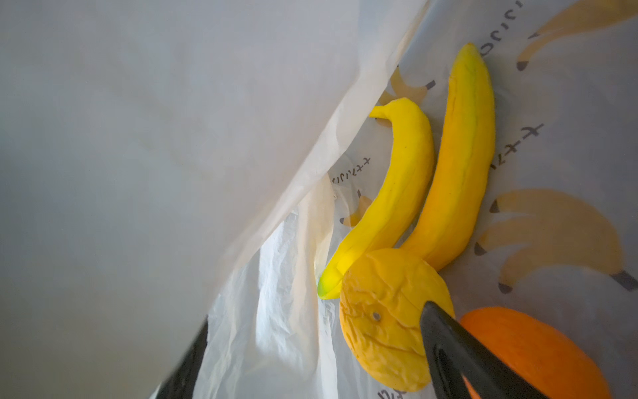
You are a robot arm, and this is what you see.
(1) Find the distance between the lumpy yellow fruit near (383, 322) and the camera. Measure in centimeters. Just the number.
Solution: 11.5
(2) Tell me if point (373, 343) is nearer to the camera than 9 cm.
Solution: No
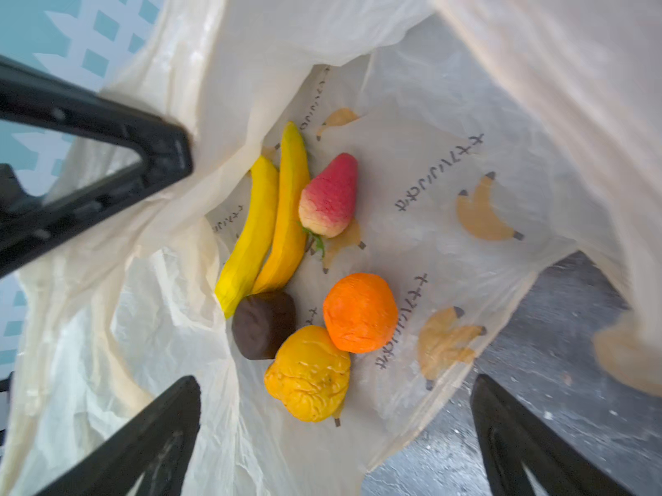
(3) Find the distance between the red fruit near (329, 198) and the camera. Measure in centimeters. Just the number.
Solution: 22.7
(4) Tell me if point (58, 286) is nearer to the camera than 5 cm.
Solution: No
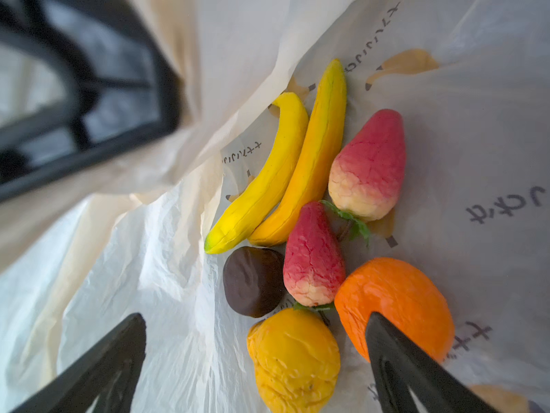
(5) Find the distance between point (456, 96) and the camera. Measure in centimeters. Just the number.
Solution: 16.3
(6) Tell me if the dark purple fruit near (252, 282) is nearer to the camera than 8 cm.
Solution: No
